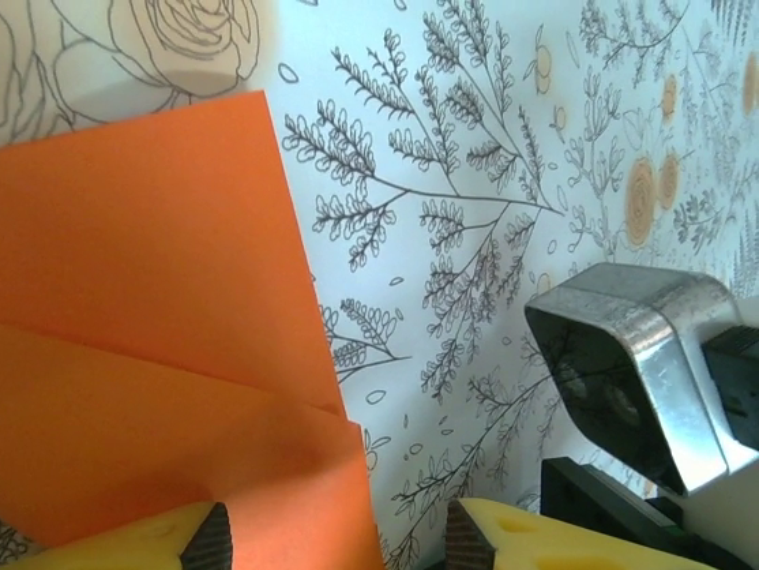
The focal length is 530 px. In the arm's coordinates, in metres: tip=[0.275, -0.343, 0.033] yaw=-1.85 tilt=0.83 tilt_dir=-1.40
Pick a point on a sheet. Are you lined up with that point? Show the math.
Sheet: at (478, 150)
Where the gripper would land if it went straight down: (283, 496)
Error right in the image ≈ 0.069 m
Error up in the image ≈ 0.075 m
Image right, in the arm's axes = (cos(yaw), sin(yaw)) = (cos(-1.85), sin(-1.85)) = (-0.276, -0.961)
Image up, in the arm's axes = (-sin(yaw), cos(yaw)) = (0.961, -0.276)
Move = error right · image right + error up · image up = 0.069 · (-0.276, -0.961) + 0.075 · (0.961, -0.276) = (0.053, -0.087) m
Target = tip + move = (0.275, -0.343) + (0.053, -0.087) = (0.328, -0.430) m
Length of the move = √(0.053² + (-0.087)²) = 0.102 m
Lined up (within 0.02 m)? 0.102 ≥ 0.02, so no
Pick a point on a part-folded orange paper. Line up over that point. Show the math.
Part-folded orange paper: at (109, 360)
Where the gripper would land if it went straight down: (283, 496)
Error right in the image ≈ -0.032 m
Error up in the image ≈ 0.031 m
Image right, in the arm's axes = (cos(yaw), sin(yaw)) = (cos(-1.85), sin(-1.85)) = (-0.276, -0.961)
Image up, in the arm's axes = (-sin(yaw), cos(yaw)) = (0.961, -0.276)
Move = error right · image right + error up · image up = -0.032 · (-0.276, -0.961) + 0.031 · (0.961, -0.276) = (0.039, 0.022) m
Target = tip + move = (0.275, -0.343) + (0.039, 0.022) = (0.314, -0.321) m
Length of the move = √(0.039² + 0.022²) = 0.045 m
Lined up already (within 0.02 m)? 0.045 ≥ 0.02, so no
